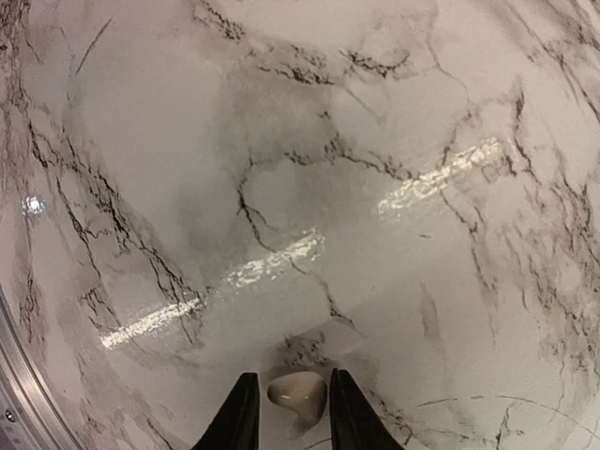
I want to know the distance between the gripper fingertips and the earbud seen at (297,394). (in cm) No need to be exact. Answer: 1
